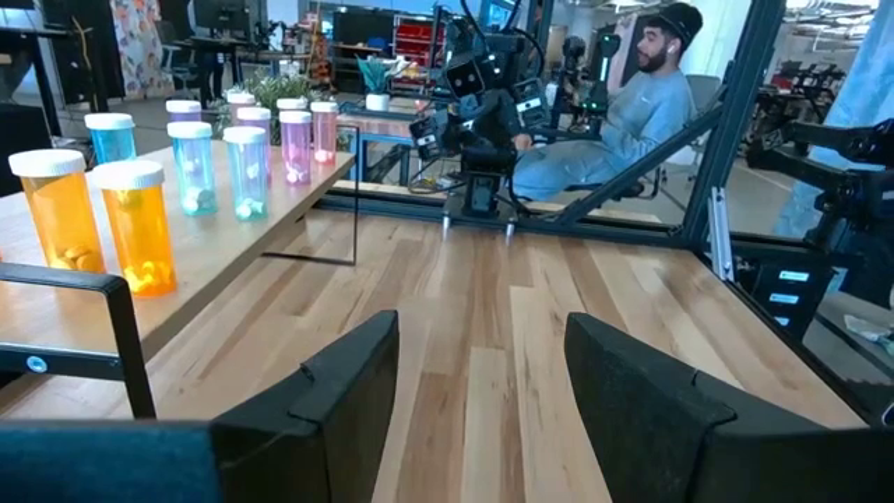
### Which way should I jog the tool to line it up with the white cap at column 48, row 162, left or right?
Left.

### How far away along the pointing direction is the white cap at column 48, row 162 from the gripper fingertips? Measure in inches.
4 in.

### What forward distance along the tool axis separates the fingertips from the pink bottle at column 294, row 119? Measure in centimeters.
31 cm.

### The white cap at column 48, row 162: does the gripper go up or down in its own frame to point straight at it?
Up.

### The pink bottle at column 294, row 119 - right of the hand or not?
No.

